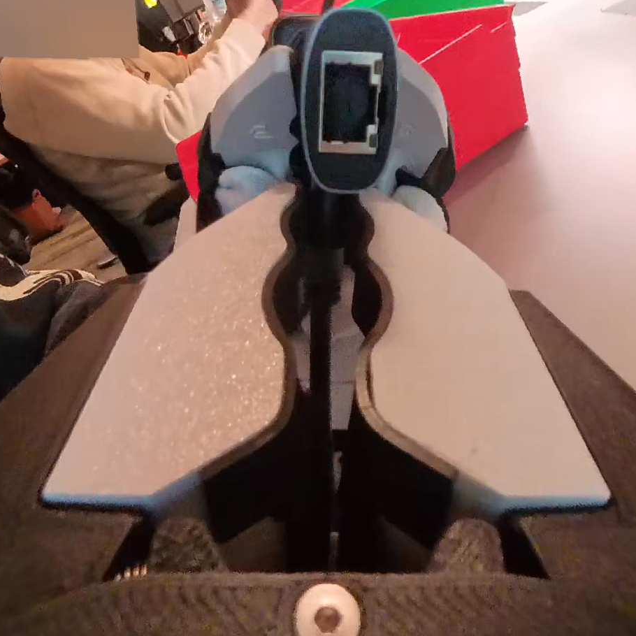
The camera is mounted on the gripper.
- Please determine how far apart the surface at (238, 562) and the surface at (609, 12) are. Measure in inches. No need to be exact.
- ~27 in
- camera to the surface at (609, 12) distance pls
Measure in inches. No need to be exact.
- ~24 in
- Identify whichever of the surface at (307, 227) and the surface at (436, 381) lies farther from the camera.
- the surface at (307, 227)
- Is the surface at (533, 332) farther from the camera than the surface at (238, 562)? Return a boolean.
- false
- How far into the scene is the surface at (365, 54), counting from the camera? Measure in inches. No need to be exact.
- ~4 in
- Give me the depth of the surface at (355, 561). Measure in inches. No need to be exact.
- ~9 in
